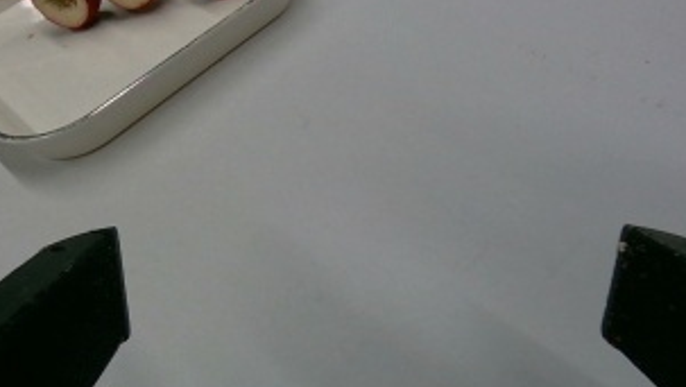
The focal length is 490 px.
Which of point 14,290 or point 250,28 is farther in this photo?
point 250,28

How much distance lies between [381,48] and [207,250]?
0.107m

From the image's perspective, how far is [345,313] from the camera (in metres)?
0.132

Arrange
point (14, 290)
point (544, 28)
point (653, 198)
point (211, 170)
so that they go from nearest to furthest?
1. point (14, 290)
2. point (653, 198)
3. point (211, 170)
4. point (544, 28)

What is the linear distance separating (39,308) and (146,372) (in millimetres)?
73

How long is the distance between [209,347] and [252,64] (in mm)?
120

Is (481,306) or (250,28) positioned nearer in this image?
(481,306)

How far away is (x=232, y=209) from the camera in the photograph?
0.158 metres

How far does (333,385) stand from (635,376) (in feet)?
0.230

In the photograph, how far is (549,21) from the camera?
0.197 metres

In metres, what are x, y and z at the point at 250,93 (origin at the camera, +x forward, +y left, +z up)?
(0.192, 0.036, 0.039)

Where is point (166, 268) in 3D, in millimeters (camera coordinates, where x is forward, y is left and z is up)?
(148, 54, -23)

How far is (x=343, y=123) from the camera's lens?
176 mm

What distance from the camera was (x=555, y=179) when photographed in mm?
151

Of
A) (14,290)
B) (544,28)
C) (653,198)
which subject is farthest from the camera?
(544,28)

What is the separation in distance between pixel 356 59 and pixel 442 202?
76 millimetres

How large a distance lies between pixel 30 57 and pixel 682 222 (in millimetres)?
263

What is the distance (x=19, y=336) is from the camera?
6.0 cm

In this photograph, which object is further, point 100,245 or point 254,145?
point 254,145

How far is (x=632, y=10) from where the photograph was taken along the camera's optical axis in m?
0.195

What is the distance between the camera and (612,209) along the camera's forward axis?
143 mm

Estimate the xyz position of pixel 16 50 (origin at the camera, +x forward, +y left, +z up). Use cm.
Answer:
(22.8, 15.6, 6.8)

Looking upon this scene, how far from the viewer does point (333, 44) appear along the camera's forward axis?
8.06 inches
